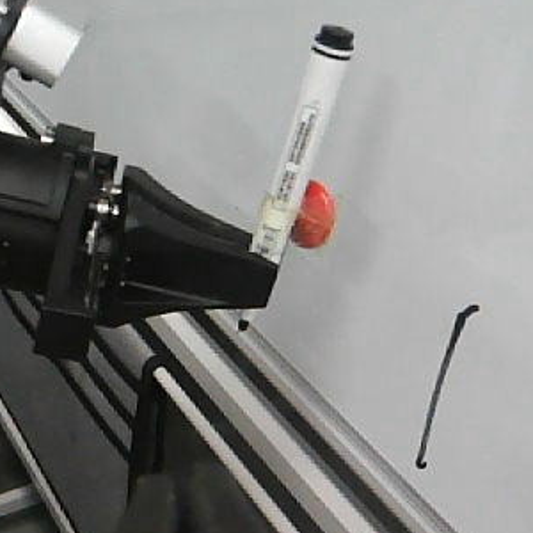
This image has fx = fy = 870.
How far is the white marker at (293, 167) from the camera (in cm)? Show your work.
Physical size ≈ 9.3 cm
Edge pixels: (264, 256), (340, 26)
Apparent size = √((340 − 264)² + (256 − 26)²) = 242 px
Distance from the camera = focal length × physical size / apparent size = 870 × 9.3 / 242 = 33.4 cm
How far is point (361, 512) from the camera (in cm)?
45.8
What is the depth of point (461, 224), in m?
0.352
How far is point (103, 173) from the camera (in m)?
0.350
